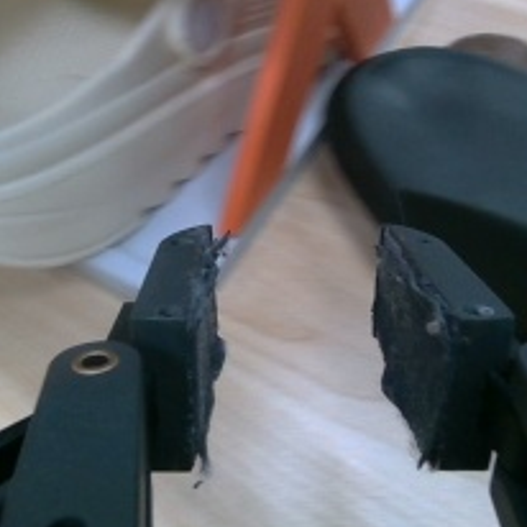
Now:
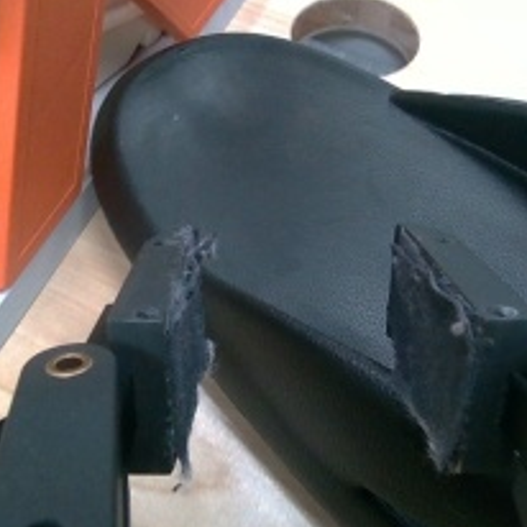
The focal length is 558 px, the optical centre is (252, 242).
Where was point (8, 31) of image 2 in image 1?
[279, 39]
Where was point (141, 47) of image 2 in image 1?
[325, 66]
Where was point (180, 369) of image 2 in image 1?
on the gripper
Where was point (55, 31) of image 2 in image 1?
[302, 42]
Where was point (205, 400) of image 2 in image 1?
hidden
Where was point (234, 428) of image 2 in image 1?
hidden
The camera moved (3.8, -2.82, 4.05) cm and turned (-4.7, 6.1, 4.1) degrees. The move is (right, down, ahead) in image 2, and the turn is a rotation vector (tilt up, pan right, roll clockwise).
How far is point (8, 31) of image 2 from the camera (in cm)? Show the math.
Same point in image 1: (279, 39)
Lens distortion: small
With the camera's turn undone = (279, 39) rotated by (4.7, -6.1, -4.1) degrees = (203, -14)
Shift in x = 203 - 8 = 195 px
Pixels from centre = 203 - 252 = -49 px
Depth = (focal length · move right - pixels from centre · move ahead) / shift = (558 · 3.8 - (-49) · 4.05) / 195 = (2120.4 - (-198.45)) / 195 = 2318.85 / 195 = 11.9 cm
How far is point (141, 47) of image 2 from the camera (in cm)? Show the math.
Same point in image 1: (325, 66)
Lens distortion: small
With the camera's turn undone = (325, 66) rotated by (4.7, -6.1, -4.1) degrees = (252, 13)
Shift in x = 252 - 141 = 111 px
Pixels from centre = 252 - 252 = 0 px
Depth = (focal length · move right - pixels from centre · move ahead) / shift = (558 · 3.8 - 0 · 4.05) / 111 = (2120.4 - 0) / 111 = 2120.4 / 111 = 19.1 cm
